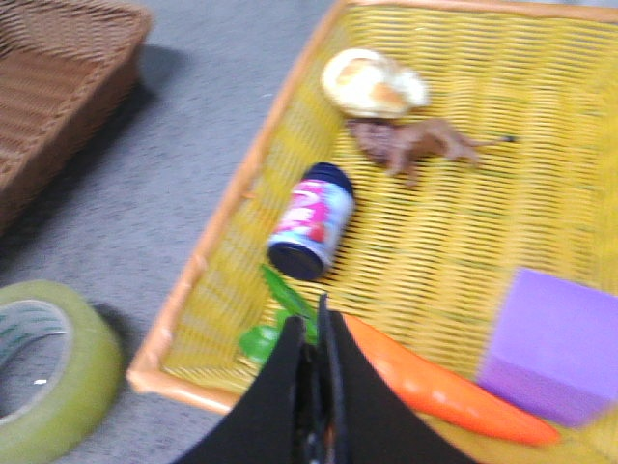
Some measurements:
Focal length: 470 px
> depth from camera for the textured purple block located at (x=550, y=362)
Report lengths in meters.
0.242 m
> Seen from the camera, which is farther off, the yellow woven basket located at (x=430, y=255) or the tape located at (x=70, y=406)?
the yellow woven basket
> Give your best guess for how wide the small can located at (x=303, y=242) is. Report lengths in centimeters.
4.3 cm
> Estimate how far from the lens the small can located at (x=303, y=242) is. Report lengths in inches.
12.6 in
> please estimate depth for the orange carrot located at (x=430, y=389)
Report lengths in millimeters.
268 mm
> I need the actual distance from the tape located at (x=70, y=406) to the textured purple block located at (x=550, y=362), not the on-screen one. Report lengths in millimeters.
269 mm
